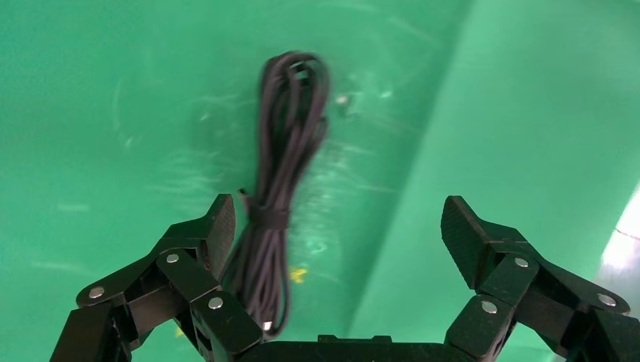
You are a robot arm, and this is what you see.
what is distance of the point at (569,293) to the camera
In millimeters, please. Leave out the unit. 94
Looking at this photo, would you say the point at (322,249) is nearer to the camera than the point at (290,93)? (yes/no) no
The point at (346,211) and the point at (611,332): which one is nearer to the camera? point at (611,332)
Depth of the point at (632,124) from the viewer, in millimeters? Leave out the unit. 216
Depth estimate for the point at (633,187), please. In millimeters, please. Leave out the unit. 230
